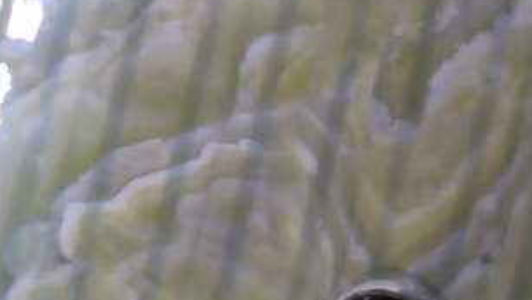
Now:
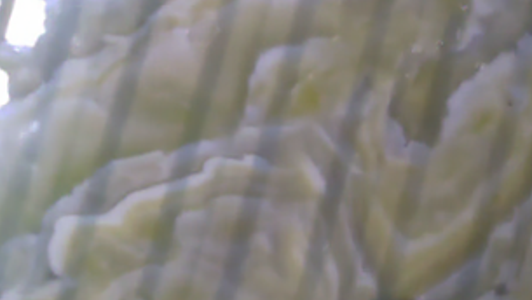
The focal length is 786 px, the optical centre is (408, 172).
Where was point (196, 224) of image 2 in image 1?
[196, 207]
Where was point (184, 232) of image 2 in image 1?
[185, 215]
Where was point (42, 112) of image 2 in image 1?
[46, 106]
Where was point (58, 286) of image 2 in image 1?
[69, 270]
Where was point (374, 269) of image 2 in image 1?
[366, 243]
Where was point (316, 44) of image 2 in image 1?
[302, 31]
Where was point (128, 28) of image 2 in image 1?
[123, 22]
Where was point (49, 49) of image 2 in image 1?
[49, 45]
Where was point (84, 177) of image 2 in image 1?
[88, 166]
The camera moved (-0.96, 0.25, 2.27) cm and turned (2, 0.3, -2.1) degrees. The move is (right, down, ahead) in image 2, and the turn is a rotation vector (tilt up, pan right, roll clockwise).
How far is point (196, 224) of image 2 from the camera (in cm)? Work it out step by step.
Same point in image 1: (196, 207)
Lens distortion: small
With the camera's turn undone = (196, 207) rotated by (-2, -0.3, 2.1) degrees = (190, 227)
Disparity in x = 190 - 196 = -6 px, too small to triangulate
Estimated depth ≈ 41.1 cm
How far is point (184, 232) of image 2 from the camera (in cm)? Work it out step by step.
Same point in image 1: (185, 215)
Lens distortion: small
With the camera's turn undone = (185, 215) rotated by (-2, -0.3, 2.1) degrees = (178, 234)
Disparity in x = 178 - 184 = -6 px, too small to triangulate
Estimated depth ≈ 41.1 cm
